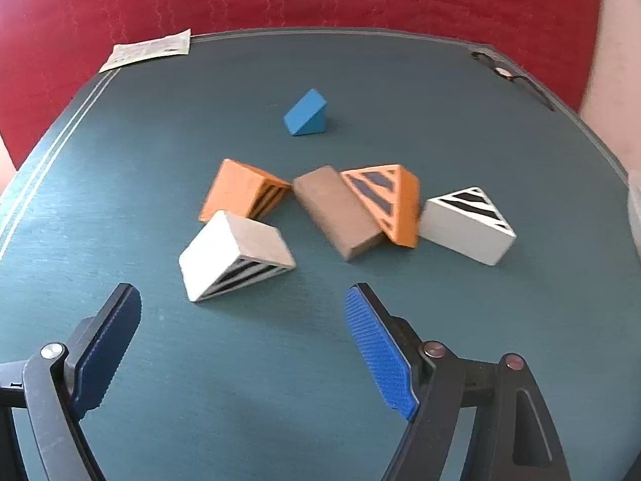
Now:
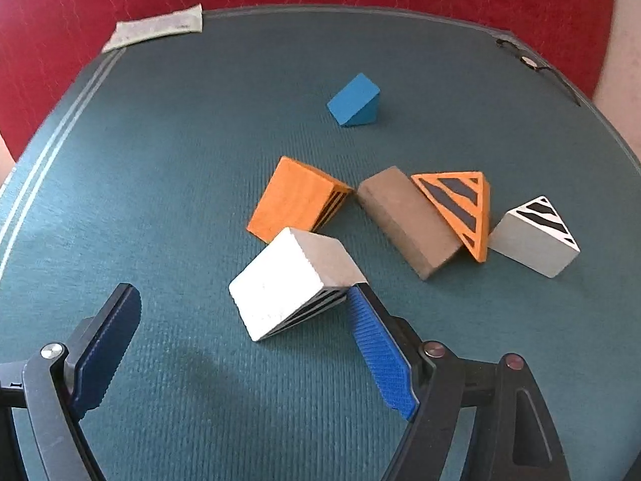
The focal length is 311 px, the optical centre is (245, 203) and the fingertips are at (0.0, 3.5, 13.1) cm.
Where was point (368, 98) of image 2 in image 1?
[316, 110]
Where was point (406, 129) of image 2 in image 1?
[353, 136]
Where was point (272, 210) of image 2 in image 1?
[218, 201]
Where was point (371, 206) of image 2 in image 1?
[303, 199]
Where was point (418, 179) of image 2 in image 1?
[345, 175]
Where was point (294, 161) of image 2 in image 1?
[234, 162]
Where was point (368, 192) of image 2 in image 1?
[300, 187]
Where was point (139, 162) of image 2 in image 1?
[119, 165]
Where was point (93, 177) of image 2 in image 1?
[82, 179]
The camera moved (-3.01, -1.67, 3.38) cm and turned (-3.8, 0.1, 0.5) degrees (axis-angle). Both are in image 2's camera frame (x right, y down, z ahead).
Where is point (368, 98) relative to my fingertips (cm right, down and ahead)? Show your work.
Same point in image 1: (316, 110)
Lens distortion: too large to triangulate
Estimated depth ≈ 19.1 cm
Right of the camera ≈ 8.4 cm
Down from the camera ≈ -7.1 cm
Offset = (right, down, depth) - fingertips = (8.4, -7.1, 19.1) - (0.0, 3.5, 13.1) = (8.4, -10.6, 6.0) cm
Between the fingers? no
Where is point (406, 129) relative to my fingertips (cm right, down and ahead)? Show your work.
Same point in image 1: (353, 136)
Lens distortion: too large to triangulate
Estimated depth ≈ 20.0 cm
Right of the camera ≈ 11.7 cm
Down from the camera ≈ -5.4 cm
Offset = (right, down, depth) - fingertips = (11.7, -5.4, 20.0) - (0.0, 3.5, 13.1) = (11.7, -8.9, 6.9) cm
Between the fingers? no
